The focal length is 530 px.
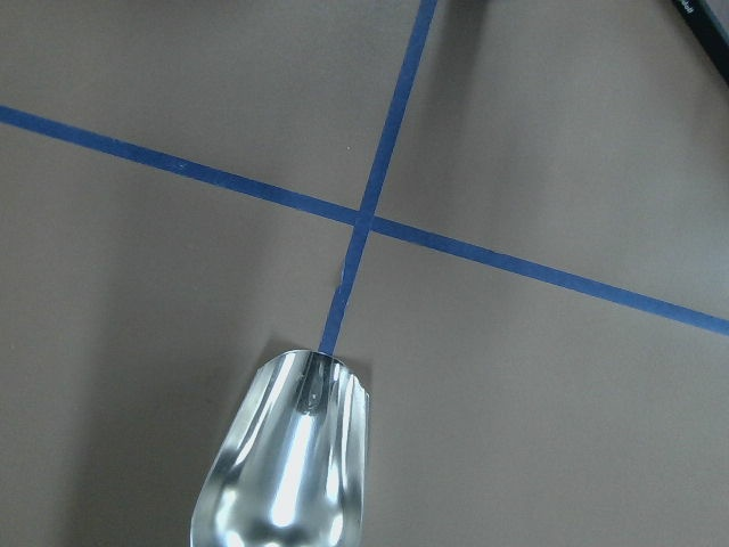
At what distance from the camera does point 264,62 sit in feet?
1.075

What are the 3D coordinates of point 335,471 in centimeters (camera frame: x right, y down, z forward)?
(-1.9, 12.1, 32.1)

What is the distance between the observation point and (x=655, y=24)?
347mm

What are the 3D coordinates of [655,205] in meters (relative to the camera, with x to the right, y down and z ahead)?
(0.194, -0.044, 0.353)

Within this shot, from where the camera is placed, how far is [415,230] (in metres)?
0.341

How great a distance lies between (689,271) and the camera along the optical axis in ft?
1.172

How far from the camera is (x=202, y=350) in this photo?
333 mm

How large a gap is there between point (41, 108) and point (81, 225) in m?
0.074

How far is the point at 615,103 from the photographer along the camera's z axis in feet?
1.140

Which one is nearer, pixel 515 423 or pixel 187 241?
pixel 187 241

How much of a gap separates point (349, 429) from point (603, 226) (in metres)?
0.213

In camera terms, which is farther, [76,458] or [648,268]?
[648,268]

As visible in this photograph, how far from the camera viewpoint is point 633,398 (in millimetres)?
358

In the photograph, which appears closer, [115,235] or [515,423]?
[115,235]

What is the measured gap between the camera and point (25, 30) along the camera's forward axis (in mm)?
315

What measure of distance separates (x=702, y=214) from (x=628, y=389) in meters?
0.128

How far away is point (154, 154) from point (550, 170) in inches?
9.96

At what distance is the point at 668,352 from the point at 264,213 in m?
0.286

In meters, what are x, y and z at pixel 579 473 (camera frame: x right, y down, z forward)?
(0.145, 0.137, 0.357)

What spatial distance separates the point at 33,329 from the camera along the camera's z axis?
324 millimetres
